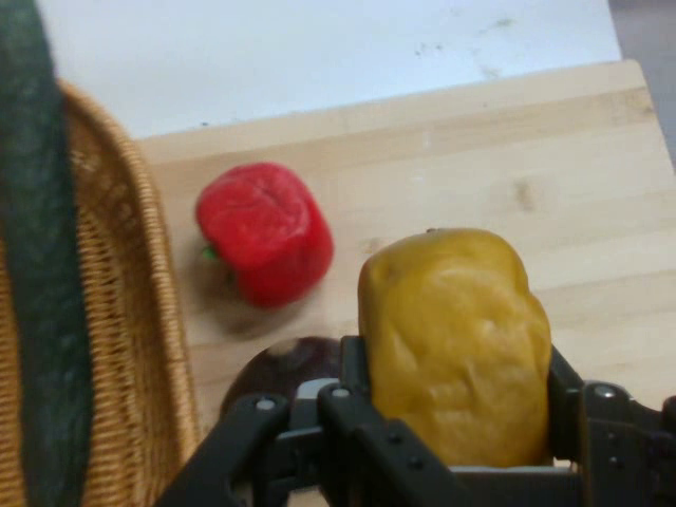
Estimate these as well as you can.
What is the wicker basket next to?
A wooden board
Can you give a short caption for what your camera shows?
Robot gripper handling peppers beside a basket
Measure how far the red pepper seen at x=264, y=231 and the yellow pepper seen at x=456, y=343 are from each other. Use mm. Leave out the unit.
192
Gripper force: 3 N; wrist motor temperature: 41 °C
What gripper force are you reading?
3 N
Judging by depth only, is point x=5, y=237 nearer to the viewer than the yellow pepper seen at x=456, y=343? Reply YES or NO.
NO
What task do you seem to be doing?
Picking up or placing vegetables
